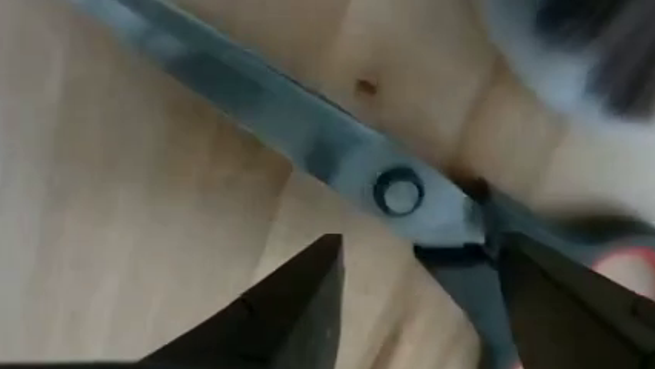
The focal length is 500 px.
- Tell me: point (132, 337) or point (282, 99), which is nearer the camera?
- Point (282, 99).
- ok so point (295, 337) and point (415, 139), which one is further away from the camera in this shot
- Point (415, 139).
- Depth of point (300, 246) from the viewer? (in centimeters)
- 11.8 centimetres.
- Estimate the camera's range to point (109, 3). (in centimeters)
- 9.1 centimetres.
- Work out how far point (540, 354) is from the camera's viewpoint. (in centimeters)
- 9.1 centimetres.
